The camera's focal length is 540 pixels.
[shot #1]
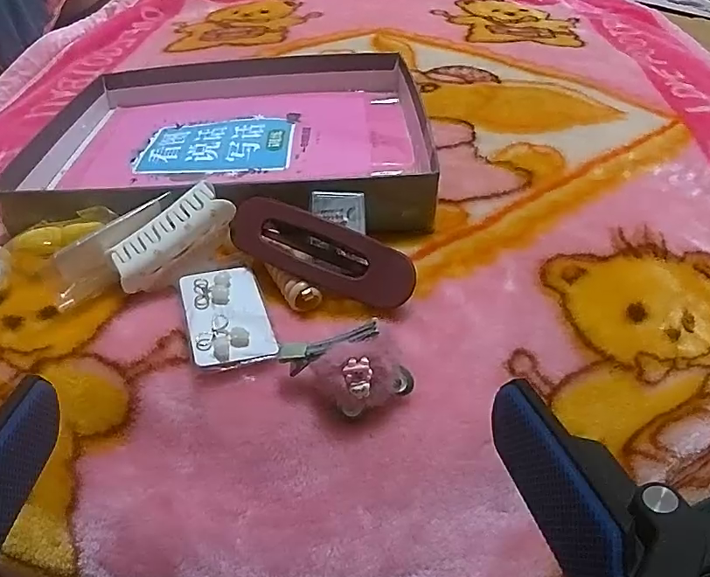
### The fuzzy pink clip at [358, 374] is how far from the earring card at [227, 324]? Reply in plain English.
It's about 2.9 inches.

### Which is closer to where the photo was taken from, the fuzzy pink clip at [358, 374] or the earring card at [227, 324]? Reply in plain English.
I'd say the fuzzy pink clip.

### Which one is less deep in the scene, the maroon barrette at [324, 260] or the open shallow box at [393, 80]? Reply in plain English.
The maroon barrette, I think.

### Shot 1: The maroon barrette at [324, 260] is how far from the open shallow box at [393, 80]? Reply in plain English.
Straight line: 10.9 inches.

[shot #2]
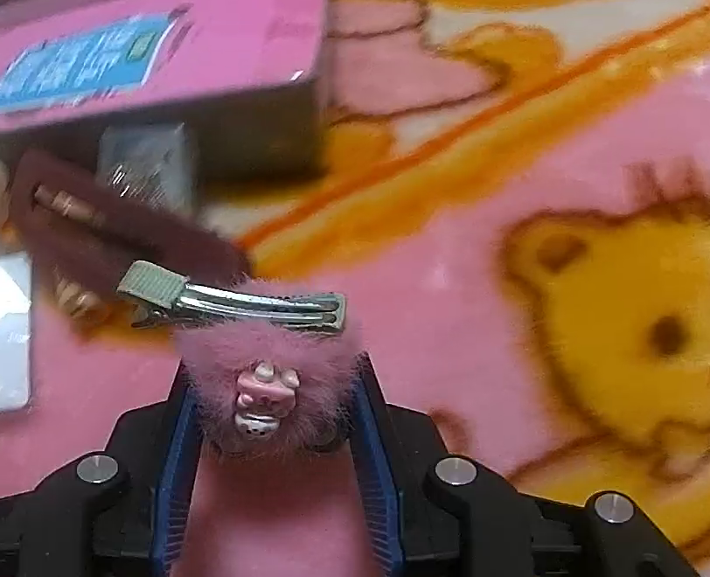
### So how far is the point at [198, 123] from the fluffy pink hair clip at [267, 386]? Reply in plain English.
Around 4.4 inches.

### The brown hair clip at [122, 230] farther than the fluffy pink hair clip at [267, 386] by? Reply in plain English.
by 1.8 inches

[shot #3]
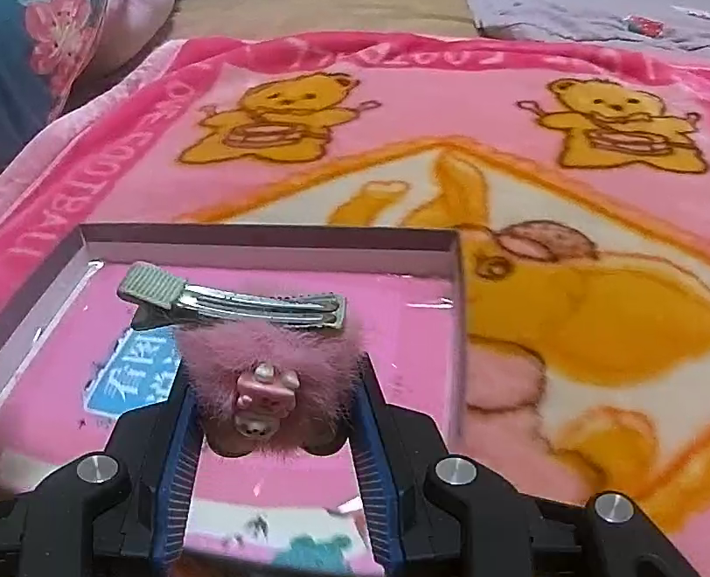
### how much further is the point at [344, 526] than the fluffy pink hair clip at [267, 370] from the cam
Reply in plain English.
Something like 5.5 inches.

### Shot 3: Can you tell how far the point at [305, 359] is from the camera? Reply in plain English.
Close to 4.3 inches.

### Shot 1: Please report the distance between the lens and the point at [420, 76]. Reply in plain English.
I'd say 20.5 inches.

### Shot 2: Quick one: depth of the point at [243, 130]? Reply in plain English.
Looks like 7.1 inches.

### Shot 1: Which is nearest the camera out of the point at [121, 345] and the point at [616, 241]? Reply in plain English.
The point at [121, 345], it seems.

